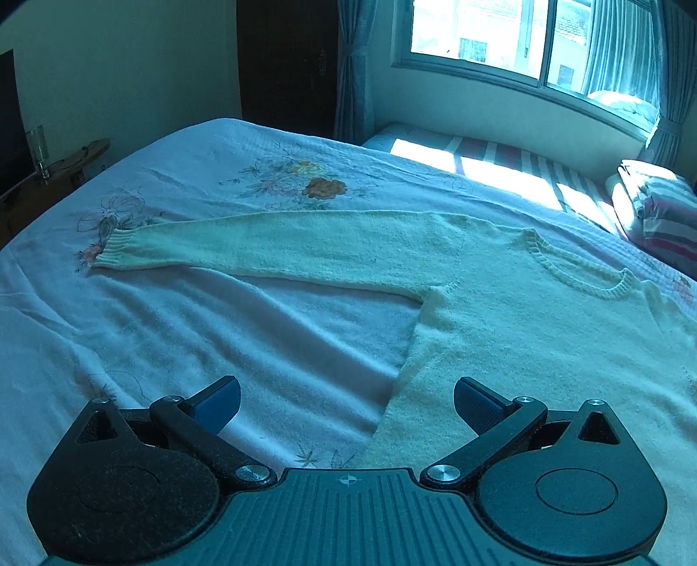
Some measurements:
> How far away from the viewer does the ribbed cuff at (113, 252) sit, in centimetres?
Approx. 32.8 cm.
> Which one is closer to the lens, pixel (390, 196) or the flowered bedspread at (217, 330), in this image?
The flowered bedspread at (217, 330).
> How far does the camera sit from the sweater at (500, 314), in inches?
Approx. 10.9 in.
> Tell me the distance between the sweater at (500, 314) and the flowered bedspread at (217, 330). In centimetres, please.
Approx. 24.9 cm.
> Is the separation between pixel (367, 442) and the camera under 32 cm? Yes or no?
Yes.
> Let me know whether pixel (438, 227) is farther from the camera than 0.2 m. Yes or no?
Yes.
